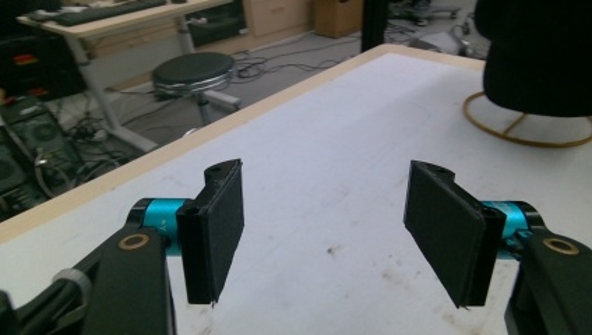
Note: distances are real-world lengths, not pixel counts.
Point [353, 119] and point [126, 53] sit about 64 inches from each other.
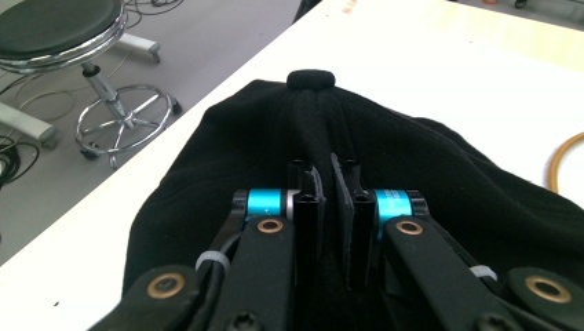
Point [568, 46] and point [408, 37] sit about 7 inches from each other.
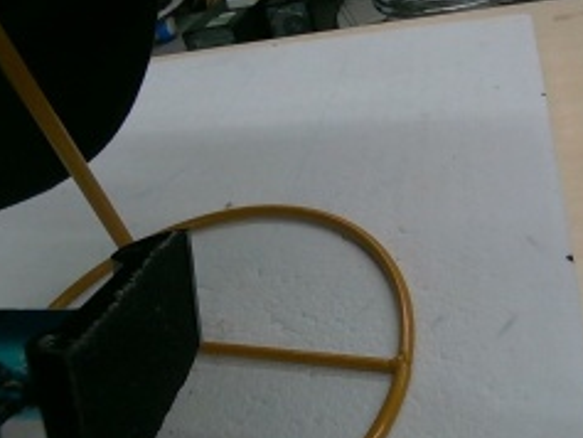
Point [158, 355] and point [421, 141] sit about 8 inches from each other.
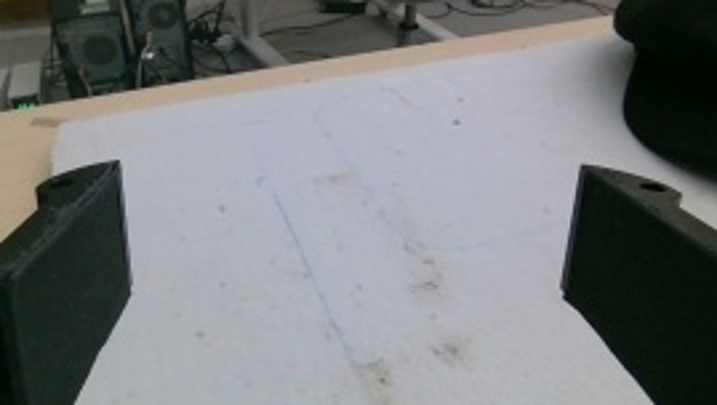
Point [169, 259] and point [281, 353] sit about 3 inches from each other.
